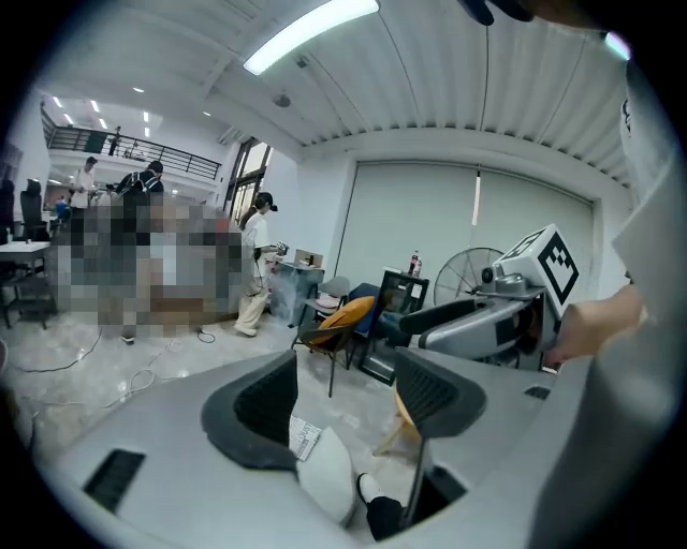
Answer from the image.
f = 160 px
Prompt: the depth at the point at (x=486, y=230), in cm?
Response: around 138.7 centimeters

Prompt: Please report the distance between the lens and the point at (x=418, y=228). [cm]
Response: around 176.2 centimeters

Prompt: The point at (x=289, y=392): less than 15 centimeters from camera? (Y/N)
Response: Y

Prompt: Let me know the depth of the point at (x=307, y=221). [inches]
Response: around 93.6 inches

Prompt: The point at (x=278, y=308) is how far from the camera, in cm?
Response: around 203.6 centimeters

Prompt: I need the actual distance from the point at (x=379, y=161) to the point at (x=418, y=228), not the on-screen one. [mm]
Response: around 1122 millimeters

